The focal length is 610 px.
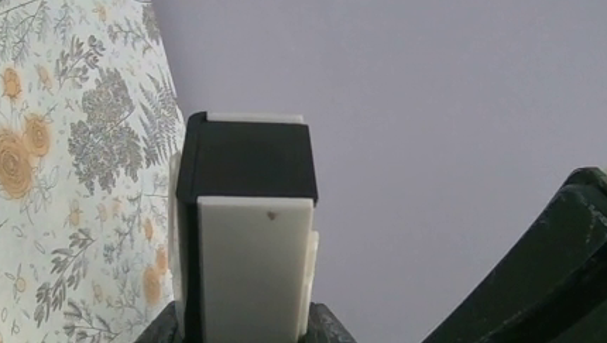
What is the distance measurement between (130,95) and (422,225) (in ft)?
1.353

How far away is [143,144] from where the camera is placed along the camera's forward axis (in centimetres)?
60.5

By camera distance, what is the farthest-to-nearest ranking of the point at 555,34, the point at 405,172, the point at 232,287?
1. the point at 405,172
2. the point at 555,34
3. the point at 232,287

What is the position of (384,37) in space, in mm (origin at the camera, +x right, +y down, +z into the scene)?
(92, -153, 732)

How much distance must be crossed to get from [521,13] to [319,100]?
0.244 metres

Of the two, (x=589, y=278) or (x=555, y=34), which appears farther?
(x=555, y=34)

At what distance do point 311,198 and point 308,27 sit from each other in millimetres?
660

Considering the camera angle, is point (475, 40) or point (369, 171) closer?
point (475, 40)

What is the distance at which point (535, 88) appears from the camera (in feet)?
2.427

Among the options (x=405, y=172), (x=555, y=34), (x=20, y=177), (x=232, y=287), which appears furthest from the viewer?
(x=405, y=172)

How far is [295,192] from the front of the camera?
0.314 ft

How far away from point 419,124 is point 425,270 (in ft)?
0.659

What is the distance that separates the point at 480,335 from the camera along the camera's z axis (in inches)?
7.07

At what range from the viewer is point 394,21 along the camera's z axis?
72.6cm

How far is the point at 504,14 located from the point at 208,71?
34.7 centimetres

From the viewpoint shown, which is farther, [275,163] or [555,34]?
[555,34]

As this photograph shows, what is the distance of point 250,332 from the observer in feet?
0.355

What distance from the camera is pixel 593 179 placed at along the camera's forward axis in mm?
185

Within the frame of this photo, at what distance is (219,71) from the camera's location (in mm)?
753

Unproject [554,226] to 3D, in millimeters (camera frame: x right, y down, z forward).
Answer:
(72, 16, 180)

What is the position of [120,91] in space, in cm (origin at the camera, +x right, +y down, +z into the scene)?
(-17.4, -7.6, 57.6)

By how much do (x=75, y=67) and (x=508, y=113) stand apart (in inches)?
19.73

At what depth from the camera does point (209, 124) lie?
110 mm
